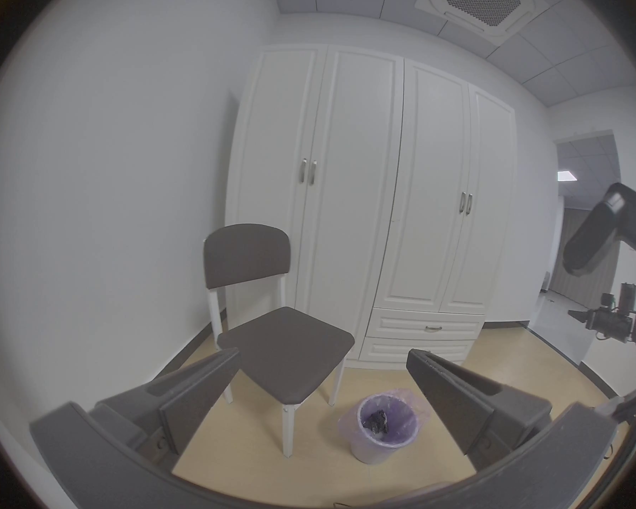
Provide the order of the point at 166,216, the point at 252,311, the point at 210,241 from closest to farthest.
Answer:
the point at 210,241
the point at 166,216
the point at 252,311

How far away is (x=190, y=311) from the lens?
2.981ft

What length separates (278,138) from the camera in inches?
30.16

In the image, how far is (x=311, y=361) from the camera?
1.675 feet

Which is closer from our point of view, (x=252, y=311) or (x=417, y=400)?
(x=417, y=400)

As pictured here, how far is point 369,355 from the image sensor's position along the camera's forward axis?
0.974 metres

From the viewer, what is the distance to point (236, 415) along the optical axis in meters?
0.605

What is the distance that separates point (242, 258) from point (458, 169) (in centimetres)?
106.6

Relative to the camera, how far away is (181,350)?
802 mm

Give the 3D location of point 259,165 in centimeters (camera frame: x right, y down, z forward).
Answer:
(-27.5, -41.9, 79.7)

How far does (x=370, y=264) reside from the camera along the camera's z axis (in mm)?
862

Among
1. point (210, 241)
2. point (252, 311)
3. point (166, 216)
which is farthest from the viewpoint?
point (252, 311)

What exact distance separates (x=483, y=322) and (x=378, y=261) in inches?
34.35

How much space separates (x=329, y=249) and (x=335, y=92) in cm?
75.9

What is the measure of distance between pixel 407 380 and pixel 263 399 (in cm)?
83.9

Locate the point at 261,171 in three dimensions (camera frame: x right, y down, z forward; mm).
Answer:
(-266, -391, 803)

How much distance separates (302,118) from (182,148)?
59.2cm

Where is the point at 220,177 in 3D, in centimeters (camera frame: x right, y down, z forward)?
(-63.6, -50.8, 107.1)

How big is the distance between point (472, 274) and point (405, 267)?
1.436 feet

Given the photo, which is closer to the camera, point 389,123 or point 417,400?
point 417,400

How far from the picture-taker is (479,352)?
1101 millimetres

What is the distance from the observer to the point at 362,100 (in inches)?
27.64

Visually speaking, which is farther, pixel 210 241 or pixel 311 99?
pixel 311 99
